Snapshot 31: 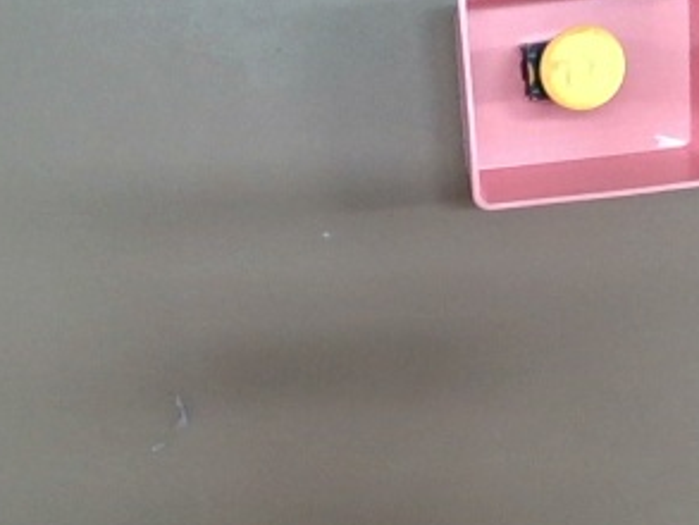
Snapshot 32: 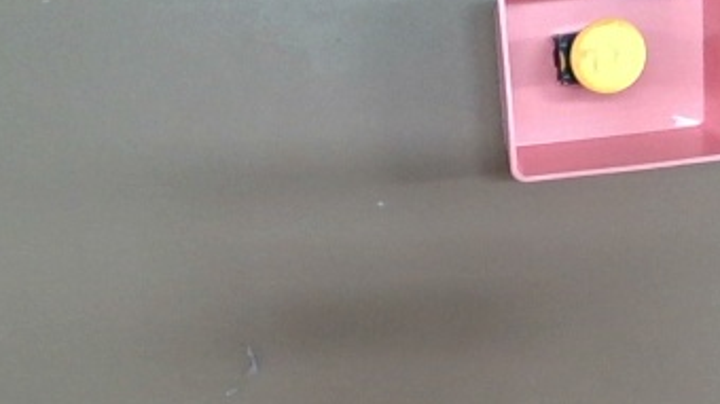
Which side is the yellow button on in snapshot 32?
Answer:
Right.
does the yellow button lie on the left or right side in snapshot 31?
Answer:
Right.
